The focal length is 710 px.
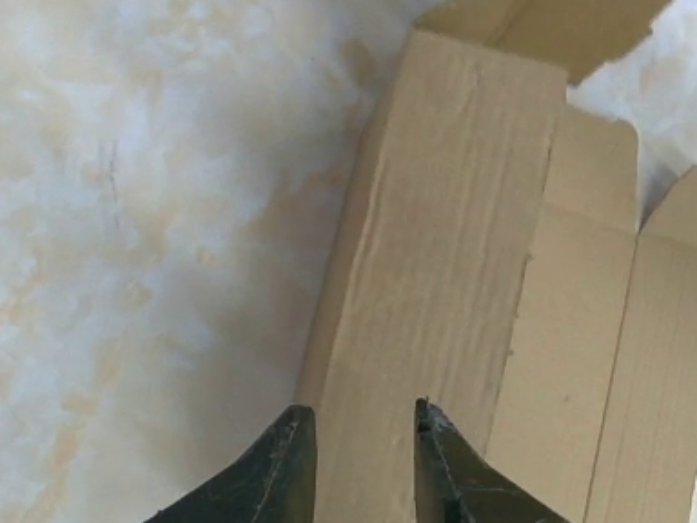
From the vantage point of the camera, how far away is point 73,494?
0.254 m

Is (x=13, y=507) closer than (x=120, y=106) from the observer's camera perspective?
Yes

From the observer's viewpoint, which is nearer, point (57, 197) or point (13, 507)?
point (13, 507)

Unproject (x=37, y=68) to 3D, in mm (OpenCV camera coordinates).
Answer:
(-117, -72, 275)

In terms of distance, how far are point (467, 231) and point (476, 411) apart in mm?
52

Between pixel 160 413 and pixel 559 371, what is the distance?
0.569ft

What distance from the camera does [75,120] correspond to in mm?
275

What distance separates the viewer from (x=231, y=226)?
0.285 metres

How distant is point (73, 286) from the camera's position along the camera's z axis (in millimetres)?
266

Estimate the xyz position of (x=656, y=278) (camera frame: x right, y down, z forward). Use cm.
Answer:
(14.5, 0.8, 33.1)

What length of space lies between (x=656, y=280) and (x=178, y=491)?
0.233m

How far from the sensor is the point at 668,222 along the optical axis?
1.093ft

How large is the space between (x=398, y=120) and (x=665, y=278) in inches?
7.38

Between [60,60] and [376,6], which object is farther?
[376,6]

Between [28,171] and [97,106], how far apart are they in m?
0.036

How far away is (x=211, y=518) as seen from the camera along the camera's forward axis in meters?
0.085

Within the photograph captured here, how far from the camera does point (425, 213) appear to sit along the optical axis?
0.683 feet

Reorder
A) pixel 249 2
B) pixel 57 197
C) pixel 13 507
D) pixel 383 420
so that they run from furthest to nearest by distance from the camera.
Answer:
pixel 249 2
pixel 57 197
pixel 13 507
pixel 383 420

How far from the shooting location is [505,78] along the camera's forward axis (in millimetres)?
216

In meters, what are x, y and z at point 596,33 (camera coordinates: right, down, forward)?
(0.084, -0.077, 0.248)

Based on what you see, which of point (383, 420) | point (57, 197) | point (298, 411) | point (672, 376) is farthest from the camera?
point (672, 376)

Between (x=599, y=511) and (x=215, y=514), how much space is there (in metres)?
0.269

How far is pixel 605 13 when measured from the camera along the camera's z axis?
242 mm
